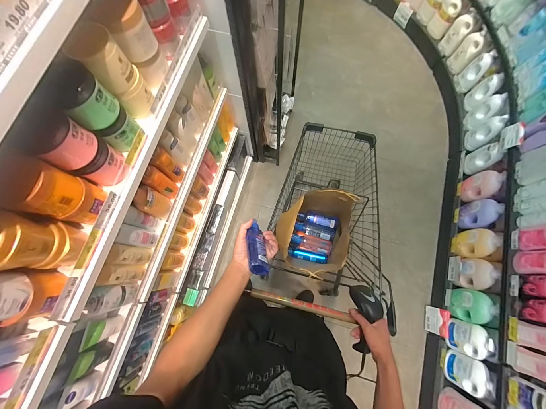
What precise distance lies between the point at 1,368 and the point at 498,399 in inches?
70.04

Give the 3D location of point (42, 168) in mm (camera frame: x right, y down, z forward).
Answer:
(-413, -65, 419)

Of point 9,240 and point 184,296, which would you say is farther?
point 184,296

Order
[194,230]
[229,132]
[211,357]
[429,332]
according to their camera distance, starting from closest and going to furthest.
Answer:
[211,357]
[194,230]
[229,132]
[429,332]

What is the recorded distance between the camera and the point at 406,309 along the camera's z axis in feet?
5.56

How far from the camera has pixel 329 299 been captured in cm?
161.6

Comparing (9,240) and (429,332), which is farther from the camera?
(429,332)

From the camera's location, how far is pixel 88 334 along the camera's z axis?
68.4 centimetres

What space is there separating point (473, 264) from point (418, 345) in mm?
662

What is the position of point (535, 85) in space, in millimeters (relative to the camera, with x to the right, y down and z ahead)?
(1547, -699, 1377)

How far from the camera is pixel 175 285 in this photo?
3.896 feet

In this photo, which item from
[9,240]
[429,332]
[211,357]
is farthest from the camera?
[429,332]

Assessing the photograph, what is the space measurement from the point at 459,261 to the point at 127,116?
1.87 meters

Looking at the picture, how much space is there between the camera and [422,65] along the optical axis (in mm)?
2250

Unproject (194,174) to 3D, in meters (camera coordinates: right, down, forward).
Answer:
(-0.335, -0.127, 0.993)

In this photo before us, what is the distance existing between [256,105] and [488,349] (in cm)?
175.7

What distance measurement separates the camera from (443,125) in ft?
6.50

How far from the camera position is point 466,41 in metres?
1.90

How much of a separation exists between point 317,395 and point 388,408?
254mm

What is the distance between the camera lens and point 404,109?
6.865 feet

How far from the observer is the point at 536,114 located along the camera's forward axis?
4.389 feet

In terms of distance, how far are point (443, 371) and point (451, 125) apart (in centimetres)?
181.5

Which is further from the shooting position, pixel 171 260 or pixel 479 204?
pixel 479 204
